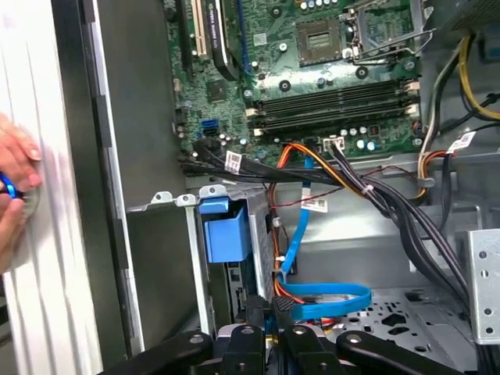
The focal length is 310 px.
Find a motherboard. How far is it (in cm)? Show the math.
Position in the image: (271, 73)
Endpoints: (173, 82), (418, 82)
Size in the image = 418 − 173 = 245 px
Actual size ≈ 24.1 cm
Depth = focal length × actual size ÷ size in the image = 310 × 24.1 ÷ 245 = 30.5 cm
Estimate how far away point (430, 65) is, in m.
0.295
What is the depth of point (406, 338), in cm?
24.5
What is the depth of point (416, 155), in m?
0.302
